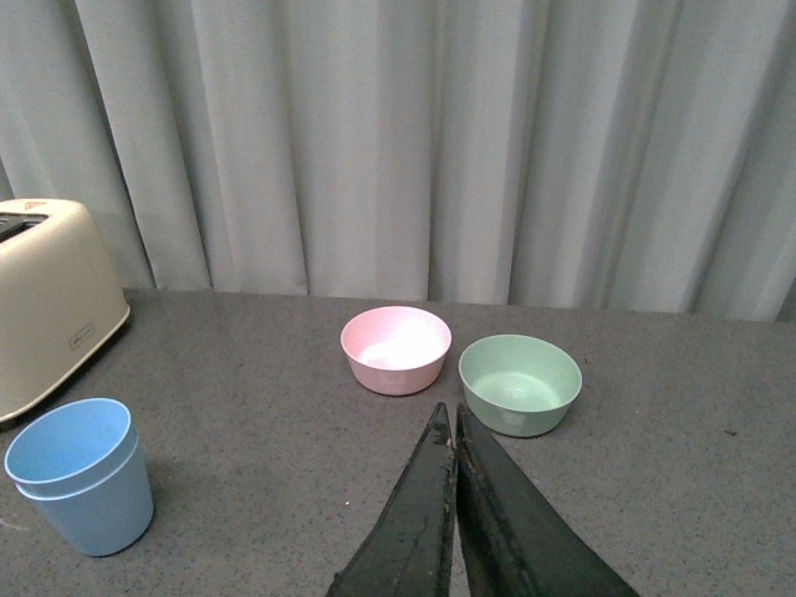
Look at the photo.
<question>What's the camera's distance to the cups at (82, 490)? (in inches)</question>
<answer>around 12.6 in</answer>
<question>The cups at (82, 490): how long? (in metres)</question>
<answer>around 0.115 m</answer>
